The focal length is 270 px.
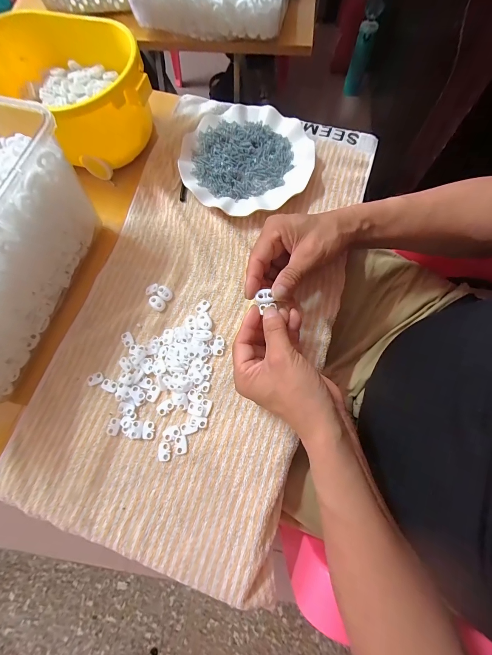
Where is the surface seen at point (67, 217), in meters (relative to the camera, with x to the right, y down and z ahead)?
(-0.201, -0.124, 0.306)

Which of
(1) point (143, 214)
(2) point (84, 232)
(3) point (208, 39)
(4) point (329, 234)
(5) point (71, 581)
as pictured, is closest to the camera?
(4) point (329, 234)

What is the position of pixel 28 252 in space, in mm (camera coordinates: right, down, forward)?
(-216, -74, 270)

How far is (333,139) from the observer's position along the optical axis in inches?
16.13

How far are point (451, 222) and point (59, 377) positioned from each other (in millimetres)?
476

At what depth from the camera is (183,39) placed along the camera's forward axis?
0.495 meters

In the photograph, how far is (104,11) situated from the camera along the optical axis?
0.516 m

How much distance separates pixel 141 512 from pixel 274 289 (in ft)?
0.874

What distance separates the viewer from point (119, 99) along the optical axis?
0.319 meters

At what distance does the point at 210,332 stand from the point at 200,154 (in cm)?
26.2

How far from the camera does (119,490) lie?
28.5 centimetres

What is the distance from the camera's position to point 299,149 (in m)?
0.385

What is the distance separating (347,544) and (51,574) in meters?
0.884

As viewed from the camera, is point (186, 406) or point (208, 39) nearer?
point (186, 406)

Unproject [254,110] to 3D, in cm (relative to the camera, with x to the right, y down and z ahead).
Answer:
(1.2, -32.1, 40.3)

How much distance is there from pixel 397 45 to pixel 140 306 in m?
1.416

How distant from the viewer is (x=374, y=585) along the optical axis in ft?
0.678

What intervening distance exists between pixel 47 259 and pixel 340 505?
1.219 feet

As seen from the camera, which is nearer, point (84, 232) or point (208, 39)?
point (84, 232)

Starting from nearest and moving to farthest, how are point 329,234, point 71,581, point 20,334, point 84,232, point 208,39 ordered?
point 329,234
point 20,334
point 84,232
point 208,39
point 71,581

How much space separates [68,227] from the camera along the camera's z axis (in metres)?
0.311

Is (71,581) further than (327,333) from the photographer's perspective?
Yes

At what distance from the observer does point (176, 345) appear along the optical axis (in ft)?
1.050
